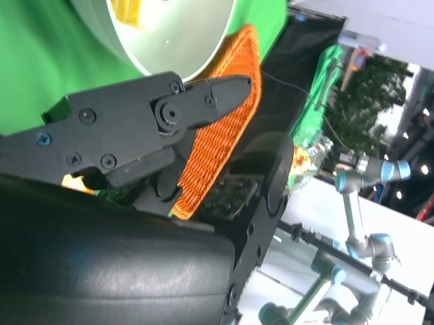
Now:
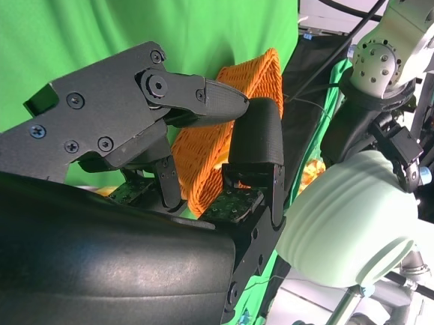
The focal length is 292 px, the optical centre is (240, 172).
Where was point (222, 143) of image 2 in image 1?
hidden
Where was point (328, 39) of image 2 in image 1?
[320, 22]
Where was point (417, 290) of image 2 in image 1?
[382, 281]
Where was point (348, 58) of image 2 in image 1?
[339, 43]
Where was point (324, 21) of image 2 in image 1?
[319, 3]
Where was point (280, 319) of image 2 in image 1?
[253, 299]
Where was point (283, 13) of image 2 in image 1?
out of view
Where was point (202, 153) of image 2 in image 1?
hidden
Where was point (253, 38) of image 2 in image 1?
[233, 12]
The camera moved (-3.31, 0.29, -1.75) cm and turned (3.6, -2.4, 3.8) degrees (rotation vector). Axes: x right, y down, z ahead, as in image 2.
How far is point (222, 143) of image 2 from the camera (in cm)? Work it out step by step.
Same point in image 1: hidden, so can't triangulate
Depth ≈ 38.4 cm
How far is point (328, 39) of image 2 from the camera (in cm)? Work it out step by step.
Same point in image 1: (320, 22)
Lens distortion: small
With the camera's turn undone = (320, 22) rotated by (-3.6, 2.4, -3.8) degrees = (321, 38)
Disparity in x = 321 − 328 = -7 px, too small to triangulate
Depth ≈ 120.3 cm
